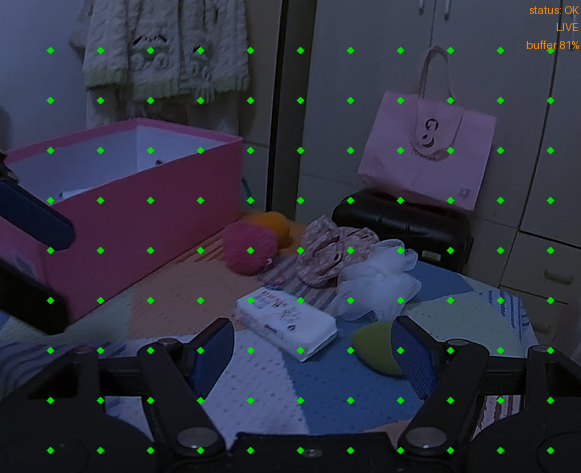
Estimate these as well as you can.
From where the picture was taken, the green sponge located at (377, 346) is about 27.9 cm away.
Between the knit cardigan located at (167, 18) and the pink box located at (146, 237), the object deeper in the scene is the knit cardigan.
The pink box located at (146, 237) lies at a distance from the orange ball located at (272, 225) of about 14.4 cm.
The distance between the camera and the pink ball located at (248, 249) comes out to 39.6 cm.
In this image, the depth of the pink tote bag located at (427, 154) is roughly 92.6 cm.
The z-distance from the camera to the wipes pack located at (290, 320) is 30.6 cm.
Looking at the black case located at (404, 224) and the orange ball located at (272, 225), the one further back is the black case.
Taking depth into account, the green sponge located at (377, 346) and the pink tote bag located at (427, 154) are 76.3 cm apart.
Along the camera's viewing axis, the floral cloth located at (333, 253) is 38.4 cm out.
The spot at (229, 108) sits 135.3 cm from the camera.
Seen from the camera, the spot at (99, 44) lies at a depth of 88.1 cm.
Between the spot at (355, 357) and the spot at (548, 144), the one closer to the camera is the spot at (355, 357).
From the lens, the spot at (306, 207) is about 128.5 cm away.
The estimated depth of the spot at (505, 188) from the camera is 97.1 cm.
